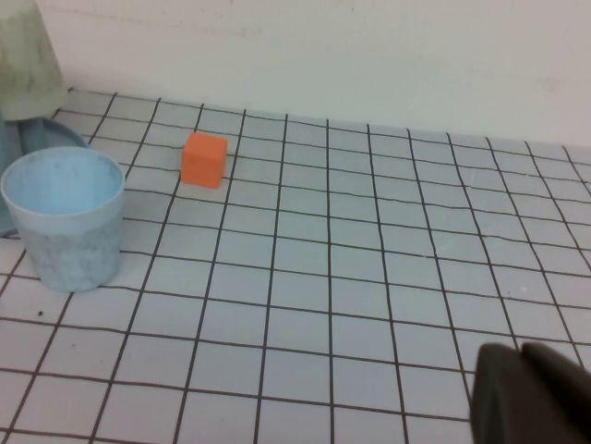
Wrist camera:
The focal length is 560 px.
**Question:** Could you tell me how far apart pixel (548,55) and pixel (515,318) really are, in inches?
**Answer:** 10.4 inches.

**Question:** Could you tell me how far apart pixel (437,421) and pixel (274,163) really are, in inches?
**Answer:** 9.9 inches.

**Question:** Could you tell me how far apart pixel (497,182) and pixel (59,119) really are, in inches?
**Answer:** 15.3 inches.

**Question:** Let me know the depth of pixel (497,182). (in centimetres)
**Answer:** 51.0 centimetres.

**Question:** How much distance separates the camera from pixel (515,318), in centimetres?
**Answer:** 39.0 centimetres.

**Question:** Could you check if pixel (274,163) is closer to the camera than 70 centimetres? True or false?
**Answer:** True.

